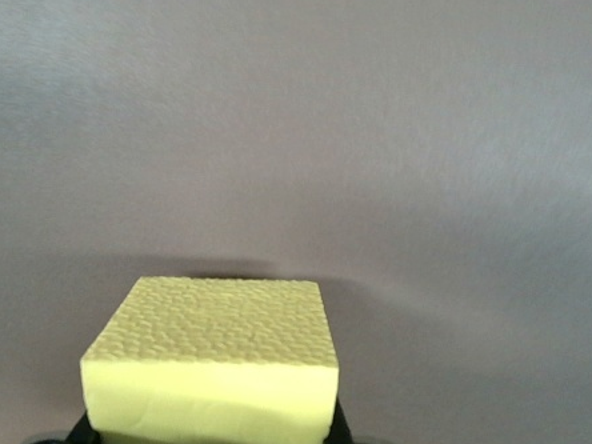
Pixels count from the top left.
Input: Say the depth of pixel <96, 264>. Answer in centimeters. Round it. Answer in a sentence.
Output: It's roughly 20 centimeters from the lens.
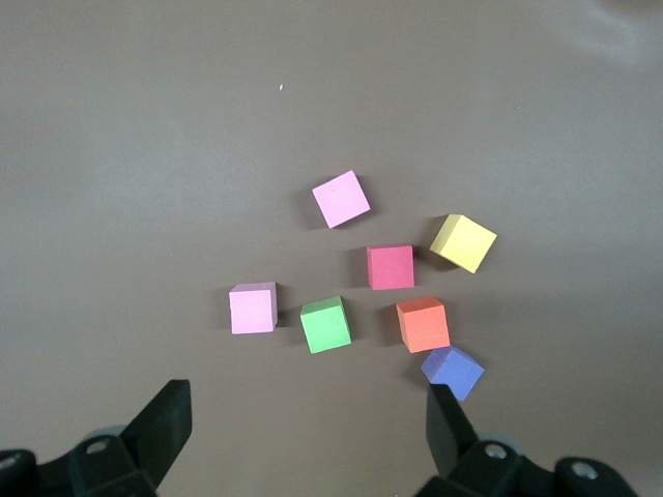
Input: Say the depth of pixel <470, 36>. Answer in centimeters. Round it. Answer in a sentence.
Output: It's roughly 60 centimeters from the lens.
